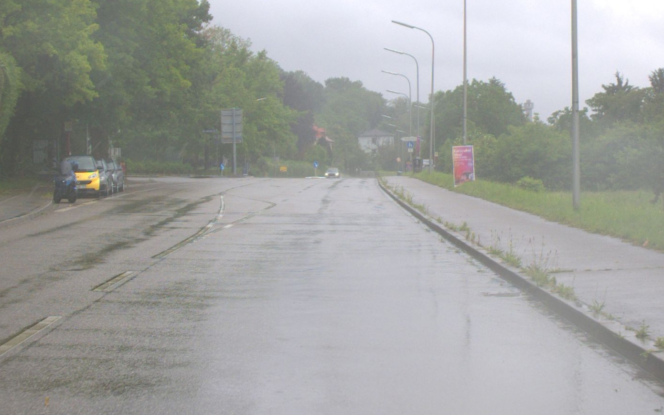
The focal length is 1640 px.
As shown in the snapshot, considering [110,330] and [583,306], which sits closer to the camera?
[110,330]

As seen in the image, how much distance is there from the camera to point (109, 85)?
70724 millimetres

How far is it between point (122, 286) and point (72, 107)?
60.8m

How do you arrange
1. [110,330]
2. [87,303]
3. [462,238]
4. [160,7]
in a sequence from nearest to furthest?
[110,330], [87,303], [462,238], [160,7]

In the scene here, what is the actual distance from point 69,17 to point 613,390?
56.7 metres

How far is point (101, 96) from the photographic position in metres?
70.5

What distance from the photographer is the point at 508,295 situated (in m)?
18.1

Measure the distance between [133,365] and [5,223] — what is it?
863 inches

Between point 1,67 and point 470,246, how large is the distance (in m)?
31.9

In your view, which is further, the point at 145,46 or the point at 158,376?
the point at 145,46

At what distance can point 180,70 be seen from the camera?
7761cm

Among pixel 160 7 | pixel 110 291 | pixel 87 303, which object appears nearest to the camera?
pixel 87 303

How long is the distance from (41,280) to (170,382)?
892 centimetres

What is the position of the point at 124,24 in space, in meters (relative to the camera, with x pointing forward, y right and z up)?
(73.78, -9.35, 8.20)

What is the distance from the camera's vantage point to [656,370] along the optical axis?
38.4ft

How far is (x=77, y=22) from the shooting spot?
6558 centimetres

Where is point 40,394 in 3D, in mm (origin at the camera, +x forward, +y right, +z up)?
(10166, -1810, -1155)

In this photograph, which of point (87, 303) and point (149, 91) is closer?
point (87, 303)

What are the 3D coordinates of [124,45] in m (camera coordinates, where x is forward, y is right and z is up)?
(71.46, -9.08, 7.04)

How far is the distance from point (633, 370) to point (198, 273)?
9.58 metres

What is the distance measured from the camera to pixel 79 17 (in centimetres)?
6359

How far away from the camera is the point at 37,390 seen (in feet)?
34.1

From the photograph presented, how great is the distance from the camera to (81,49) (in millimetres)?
65152
